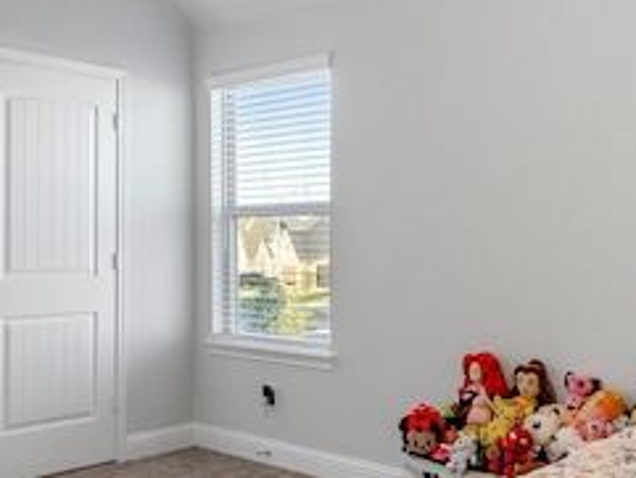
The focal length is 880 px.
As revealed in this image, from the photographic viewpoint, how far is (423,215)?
4009 millimetres

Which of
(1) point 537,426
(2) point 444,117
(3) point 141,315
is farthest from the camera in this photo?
(3) point 141,315

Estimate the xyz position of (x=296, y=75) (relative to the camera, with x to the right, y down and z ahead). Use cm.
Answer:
(-11, -85, 449)

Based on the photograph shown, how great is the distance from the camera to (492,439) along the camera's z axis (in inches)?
130

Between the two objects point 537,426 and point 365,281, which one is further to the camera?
point 365,281

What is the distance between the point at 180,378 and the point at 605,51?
9.47ft

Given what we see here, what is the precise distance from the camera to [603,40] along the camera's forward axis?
3431 mm

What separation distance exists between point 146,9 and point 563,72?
7.78ft

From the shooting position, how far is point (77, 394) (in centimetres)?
451

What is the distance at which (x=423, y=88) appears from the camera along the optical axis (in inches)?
157

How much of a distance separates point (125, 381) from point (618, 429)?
2.57 m

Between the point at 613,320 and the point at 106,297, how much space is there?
253cm

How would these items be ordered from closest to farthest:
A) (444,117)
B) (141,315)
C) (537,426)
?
(537,426), (444,117), (141,315)

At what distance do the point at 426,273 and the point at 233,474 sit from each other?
4.59 feet

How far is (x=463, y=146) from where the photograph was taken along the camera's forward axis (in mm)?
3861

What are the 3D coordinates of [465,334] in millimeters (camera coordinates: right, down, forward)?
(634, 398, 3887)

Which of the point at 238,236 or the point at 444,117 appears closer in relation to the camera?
the point at 444,117

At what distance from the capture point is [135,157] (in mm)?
4755

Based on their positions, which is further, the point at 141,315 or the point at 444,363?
the point at 141,315

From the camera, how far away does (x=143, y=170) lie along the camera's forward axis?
15.7ft

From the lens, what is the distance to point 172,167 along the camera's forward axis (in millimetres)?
4952

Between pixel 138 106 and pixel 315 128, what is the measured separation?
102 cm

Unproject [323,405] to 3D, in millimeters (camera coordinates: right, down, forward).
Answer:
(22, 795, 4401)
